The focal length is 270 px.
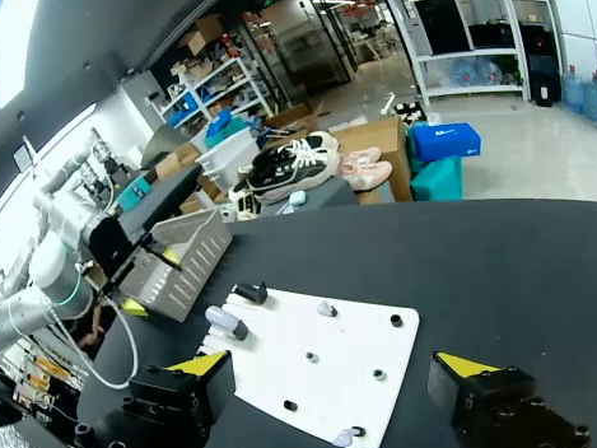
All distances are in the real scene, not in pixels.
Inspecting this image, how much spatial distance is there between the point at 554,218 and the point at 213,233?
0.592 metres

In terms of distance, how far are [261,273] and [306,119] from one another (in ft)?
8.432

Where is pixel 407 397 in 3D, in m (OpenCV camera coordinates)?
(0.098, 0.160, 0.195)

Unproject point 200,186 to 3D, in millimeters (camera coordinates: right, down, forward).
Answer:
(-614, -244, 1596)

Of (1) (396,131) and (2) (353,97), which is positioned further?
(2) (353,97)

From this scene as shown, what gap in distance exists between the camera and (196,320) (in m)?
0.438

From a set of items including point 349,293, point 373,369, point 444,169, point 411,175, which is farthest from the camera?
point 411,175

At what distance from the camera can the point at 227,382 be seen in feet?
0.288

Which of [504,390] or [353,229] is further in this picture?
[353,229]

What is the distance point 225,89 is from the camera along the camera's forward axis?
350.6cm

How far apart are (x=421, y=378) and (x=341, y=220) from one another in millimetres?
287

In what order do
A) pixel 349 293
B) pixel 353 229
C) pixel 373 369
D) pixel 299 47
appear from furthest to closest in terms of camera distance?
1. pixel 299 47
2. pixel 353 229
3. pixel 349 293
4. pixel 373 369

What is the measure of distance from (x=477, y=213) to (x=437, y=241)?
7.9 cm

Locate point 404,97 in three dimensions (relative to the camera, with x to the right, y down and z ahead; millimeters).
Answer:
(1251, -1629, 2914)

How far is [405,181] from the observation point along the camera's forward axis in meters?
1.112

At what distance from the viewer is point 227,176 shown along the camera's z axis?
1.805 m

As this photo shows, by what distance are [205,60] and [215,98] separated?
64.2cm

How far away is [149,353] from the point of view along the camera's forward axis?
1.440 feet

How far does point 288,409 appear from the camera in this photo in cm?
22.7

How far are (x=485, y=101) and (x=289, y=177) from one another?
2.624 m

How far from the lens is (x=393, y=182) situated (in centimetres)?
110.0

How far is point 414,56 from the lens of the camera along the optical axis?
7.484 ft

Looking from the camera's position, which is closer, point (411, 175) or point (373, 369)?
point (373, 369)
